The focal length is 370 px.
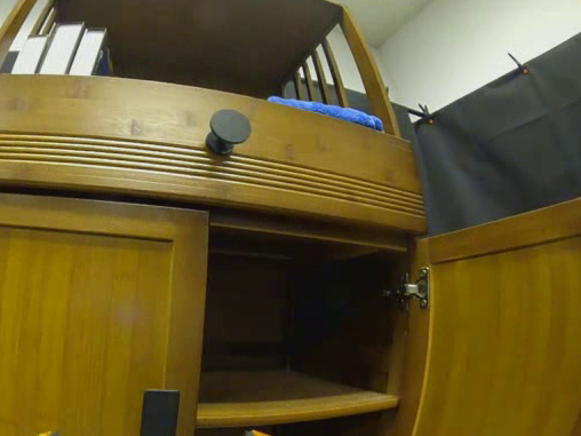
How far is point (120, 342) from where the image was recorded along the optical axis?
0.933ft

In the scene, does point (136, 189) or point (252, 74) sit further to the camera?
point (252, 74)

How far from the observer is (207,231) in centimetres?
34.6

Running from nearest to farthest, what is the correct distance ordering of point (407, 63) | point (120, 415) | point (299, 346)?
point (120, 415) < point (299, 346) < point (407, 63)

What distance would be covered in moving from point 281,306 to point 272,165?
1.378 ft

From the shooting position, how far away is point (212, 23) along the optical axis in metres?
0.720

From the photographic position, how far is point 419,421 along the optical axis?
0.349 meters

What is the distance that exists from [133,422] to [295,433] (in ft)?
1.383

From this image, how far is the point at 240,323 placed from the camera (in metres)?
0.669

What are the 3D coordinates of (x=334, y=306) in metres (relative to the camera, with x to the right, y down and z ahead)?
(0.078, 0.157, 0.584)

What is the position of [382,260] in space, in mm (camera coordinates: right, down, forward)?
(130, 61, 496)

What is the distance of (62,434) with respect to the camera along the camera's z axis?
0.232 metres

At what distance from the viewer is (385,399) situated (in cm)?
39.2

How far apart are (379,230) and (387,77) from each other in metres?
2.044

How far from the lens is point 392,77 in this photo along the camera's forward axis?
6.772 feet

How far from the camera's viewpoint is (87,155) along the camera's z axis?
29.3 centimetres

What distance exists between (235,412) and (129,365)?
0.420 feet

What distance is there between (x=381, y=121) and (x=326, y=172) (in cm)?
18.7

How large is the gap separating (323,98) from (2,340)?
0.740 m

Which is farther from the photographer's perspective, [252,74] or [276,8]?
[252,74]

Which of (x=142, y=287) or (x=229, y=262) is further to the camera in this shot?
(x=229, y=262)

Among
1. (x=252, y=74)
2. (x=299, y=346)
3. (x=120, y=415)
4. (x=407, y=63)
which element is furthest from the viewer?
(x=407, y=63)

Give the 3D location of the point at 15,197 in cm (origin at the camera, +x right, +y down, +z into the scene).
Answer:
(-23.4, -2.8, 25.3)
